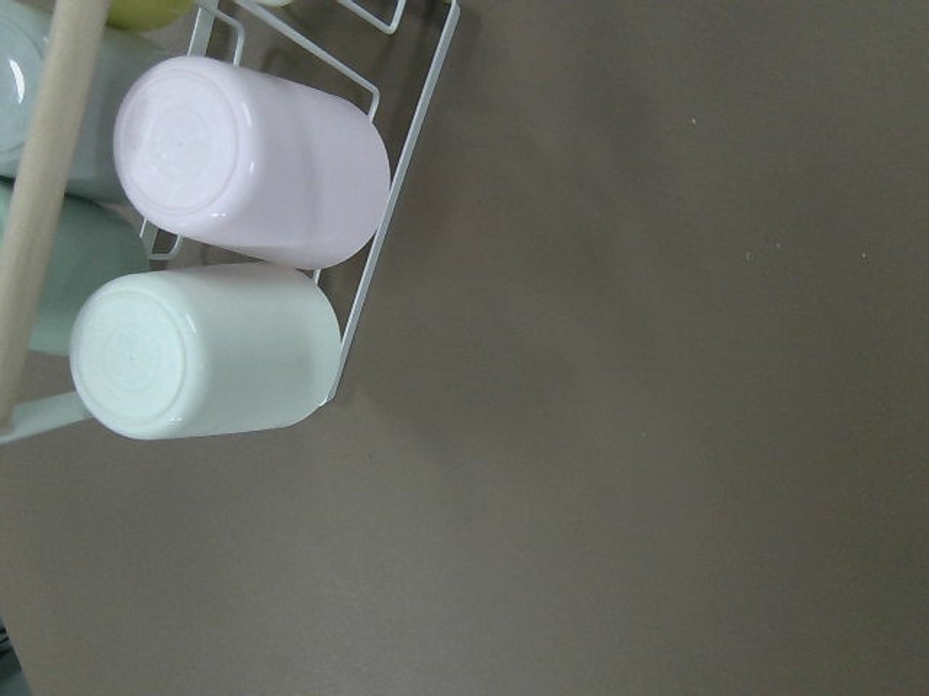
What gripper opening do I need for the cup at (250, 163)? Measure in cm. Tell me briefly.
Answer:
Maybe 6.2 cm.
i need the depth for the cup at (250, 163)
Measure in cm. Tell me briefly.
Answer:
Depth: 20.9 cm.
